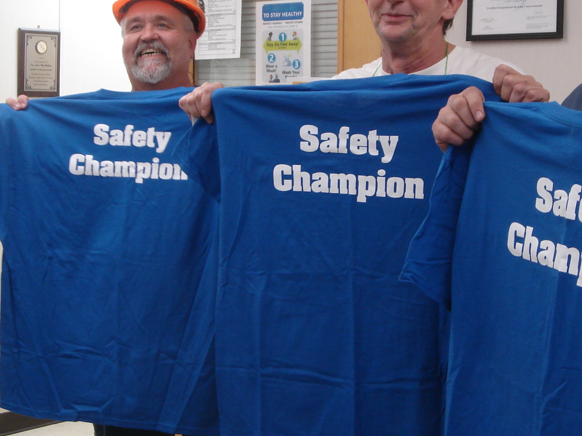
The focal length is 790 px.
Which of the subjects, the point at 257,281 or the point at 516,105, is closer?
the point at 516,105

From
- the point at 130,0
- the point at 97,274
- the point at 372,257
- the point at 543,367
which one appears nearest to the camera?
the point at 543,367

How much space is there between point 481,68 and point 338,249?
62 centimetres

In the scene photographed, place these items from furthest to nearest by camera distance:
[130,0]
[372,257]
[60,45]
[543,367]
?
[60,45] > [130,0] > [372,257] > [543,367]

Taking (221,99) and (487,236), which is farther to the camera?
(221,99)

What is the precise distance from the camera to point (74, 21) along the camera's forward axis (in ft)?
13.5

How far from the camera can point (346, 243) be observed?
1604 millimetres

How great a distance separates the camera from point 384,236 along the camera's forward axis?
1570 mm

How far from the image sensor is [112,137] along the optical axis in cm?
188

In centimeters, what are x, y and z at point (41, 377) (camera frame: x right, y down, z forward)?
(-60, 38, 196)

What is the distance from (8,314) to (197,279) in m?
0.53

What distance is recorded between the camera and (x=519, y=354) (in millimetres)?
1284

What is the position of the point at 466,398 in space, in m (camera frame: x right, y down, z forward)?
(0.31, 0.31, 1.39)

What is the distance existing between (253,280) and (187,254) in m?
0.19

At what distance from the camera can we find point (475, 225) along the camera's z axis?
1368 mm

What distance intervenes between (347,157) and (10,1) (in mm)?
2835

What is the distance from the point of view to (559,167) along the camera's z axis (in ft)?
3.96

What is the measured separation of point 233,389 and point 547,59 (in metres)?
1.50

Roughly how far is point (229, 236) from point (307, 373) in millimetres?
327

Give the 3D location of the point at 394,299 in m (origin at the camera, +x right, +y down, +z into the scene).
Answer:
(0.20, 0.16, 1.57)

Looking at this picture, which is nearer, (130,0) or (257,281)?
(257,281)

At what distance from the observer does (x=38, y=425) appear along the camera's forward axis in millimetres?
4186

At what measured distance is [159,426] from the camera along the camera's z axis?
1827mm
